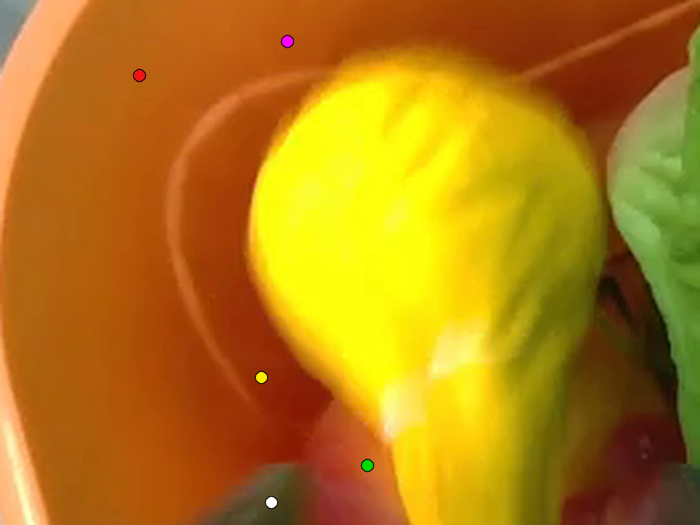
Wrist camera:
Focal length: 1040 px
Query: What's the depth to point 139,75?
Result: 18.6 cm.
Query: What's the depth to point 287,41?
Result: 20.3 cm.
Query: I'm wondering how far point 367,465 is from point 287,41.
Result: 8.6 cm.
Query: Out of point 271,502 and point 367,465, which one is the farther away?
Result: Point 367,465.
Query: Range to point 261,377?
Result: 23.3 cm.
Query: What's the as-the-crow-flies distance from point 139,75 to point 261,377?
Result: 7.5 cm.
